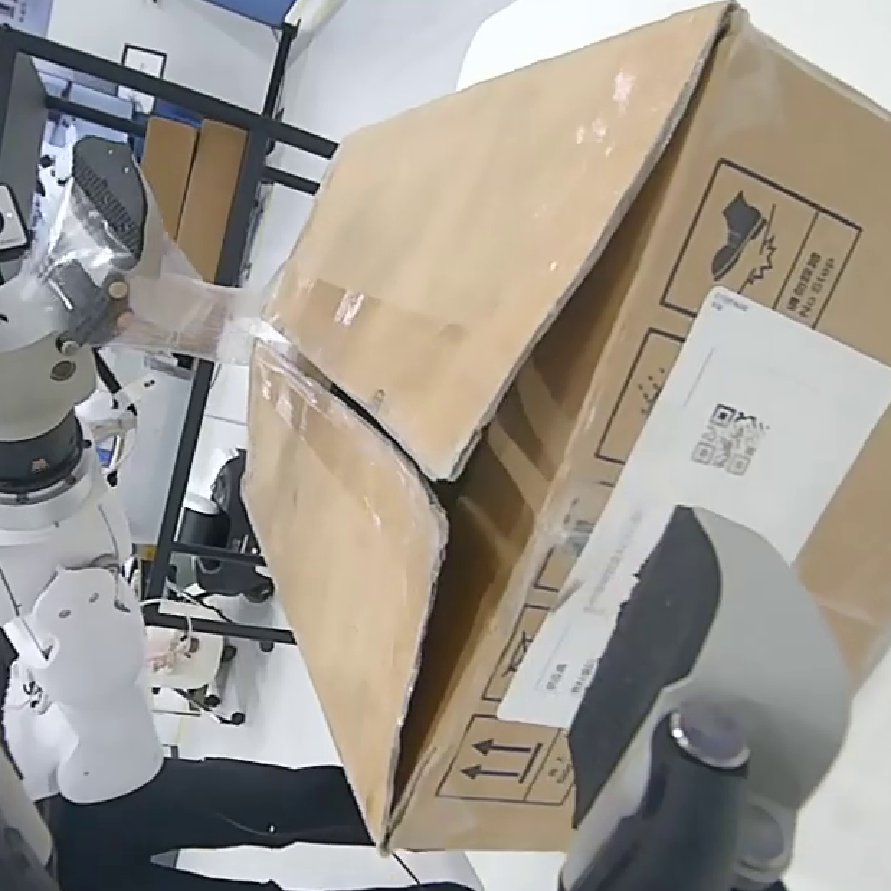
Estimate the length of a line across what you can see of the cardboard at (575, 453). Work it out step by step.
Real size ≈ 23.9 cm
Edges: (352, 780), (831, 80)
Size in pixels = √((831 - 352)² + (780 - 80)²) = 848 px
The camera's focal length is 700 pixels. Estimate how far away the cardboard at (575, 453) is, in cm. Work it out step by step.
Distance = focal length · real size / size in pixels = 700 · 23.9 / 848 = 19.7 cm
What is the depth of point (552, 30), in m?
0.545
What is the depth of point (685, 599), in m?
0.091
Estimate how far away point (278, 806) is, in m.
1.053
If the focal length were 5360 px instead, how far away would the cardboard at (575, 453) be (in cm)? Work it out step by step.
Distance = focal length · real size / size in pixels = 5360 · 23.9 / 848 = 151.1 cm
